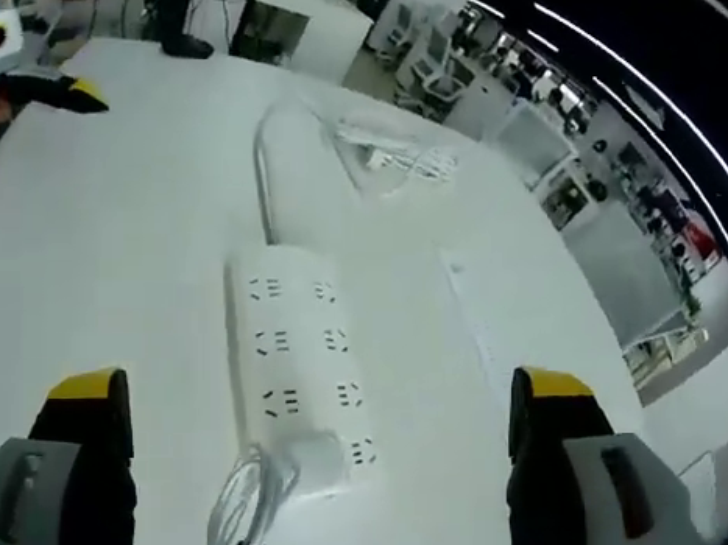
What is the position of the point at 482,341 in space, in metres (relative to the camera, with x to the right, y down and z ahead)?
(0.147, 0.088, 0.385)

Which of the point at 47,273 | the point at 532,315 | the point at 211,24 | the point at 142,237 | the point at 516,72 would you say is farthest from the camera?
the point at 516,72

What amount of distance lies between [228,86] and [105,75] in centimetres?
20.7

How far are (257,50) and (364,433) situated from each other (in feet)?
7.787

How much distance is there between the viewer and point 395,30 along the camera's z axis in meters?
3.307

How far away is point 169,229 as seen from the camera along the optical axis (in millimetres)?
257

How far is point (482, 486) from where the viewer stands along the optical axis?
0.266 m

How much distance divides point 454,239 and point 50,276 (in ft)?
1.636

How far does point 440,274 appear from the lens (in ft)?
1.367

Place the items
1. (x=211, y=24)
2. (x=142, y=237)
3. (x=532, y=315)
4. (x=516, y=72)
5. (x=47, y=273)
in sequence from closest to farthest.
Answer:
1. (x=47, y=273)
2. (x=142, y=237)
3. (x=532, y=315)
4. (x=211, y=24)
5. (x=516, y=72)

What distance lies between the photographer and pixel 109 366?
6.84 inches

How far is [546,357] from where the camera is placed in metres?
0.443

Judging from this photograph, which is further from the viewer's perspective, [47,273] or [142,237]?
[142,237]

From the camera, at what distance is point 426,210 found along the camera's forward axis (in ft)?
1.611

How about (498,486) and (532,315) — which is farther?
(532,315)

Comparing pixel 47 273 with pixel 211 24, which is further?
pixel 211 24

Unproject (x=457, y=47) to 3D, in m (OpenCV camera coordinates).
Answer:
(1.088, -2.333, 2.814)

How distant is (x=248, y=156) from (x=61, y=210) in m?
0.229

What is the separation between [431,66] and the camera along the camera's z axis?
2.575 meters

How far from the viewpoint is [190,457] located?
17.4 cm

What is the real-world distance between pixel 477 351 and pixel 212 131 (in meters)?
0.424

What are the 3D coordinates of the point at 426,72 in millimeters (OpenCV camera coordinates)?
(635, -1818, 2609)

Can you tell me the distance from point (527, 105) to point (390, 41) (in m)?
2.830
